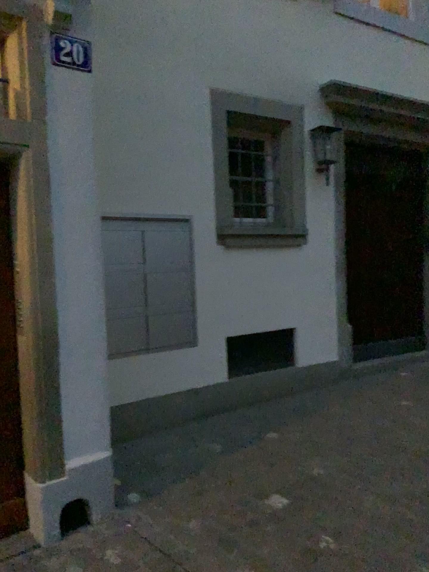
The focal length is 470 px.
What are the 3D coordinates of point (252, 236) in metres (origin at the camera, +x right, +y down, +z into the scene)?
(0.33, -0.36, 3.98)

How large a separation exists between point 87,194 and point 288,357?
2624mm

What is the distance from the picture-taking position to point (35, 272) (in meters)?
2.28

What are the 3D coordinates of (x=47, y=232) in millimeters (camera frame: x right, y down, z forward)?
(-805, -229, 2287)

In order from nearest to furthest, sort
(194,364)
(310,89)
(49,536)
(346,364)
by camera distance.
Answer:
(49,536) → (194,364) → (310,89) → (346,364)

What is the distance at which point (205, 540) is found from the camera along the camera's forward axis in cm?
221

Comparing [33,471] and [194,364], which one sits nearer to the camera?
[33,471]

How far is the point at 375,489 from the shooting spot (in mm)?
2611

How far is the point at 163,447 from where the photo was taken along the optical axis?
3.22m

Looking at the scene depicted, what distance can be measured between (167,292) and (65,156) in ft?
4.96

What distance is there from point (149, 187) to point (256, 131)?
4.51ft

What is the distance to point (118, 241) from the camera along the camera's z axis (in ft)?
11.1

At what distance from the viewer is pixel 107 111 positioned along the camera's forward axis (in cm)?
335

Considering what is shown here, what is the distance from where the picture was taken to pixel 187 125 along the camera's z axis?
3.69m

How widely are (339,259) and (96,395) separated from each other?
2890mm

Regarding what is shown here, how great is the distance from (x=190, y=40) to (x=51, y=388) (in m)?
2.87

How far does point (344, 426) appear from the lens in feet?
11.4

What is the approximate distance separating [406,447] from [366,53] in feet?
11.7

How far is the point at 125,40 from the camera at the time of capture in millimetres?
3424

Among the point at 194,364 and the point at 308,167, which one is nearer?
the point at 194,364

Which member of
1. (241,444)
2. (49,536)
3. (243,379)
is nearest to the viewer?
(49,536)

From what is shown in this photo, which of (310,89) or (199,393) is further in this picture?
(310,89)

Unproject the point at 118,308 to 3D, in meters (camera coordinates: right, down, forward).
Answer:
(-0.68, 0.20, 3.38)
